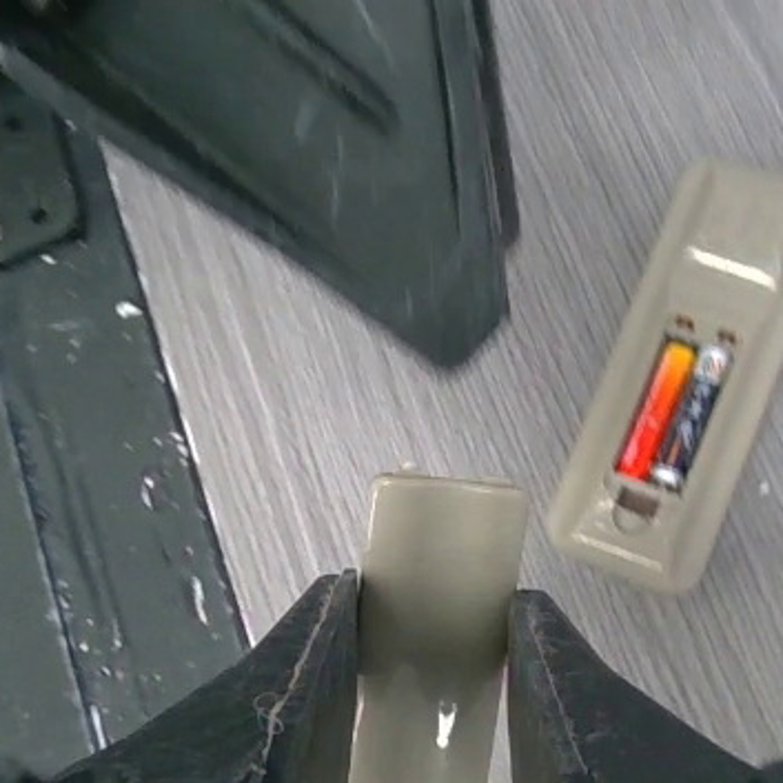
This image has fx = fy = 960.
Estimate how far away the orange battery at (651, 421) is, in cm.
28.7
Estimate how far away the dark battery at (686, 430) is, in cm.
28.4
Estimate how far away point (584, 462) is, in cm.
28.8
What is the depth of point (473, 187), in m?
0.13
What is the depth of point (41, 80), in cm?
11.9
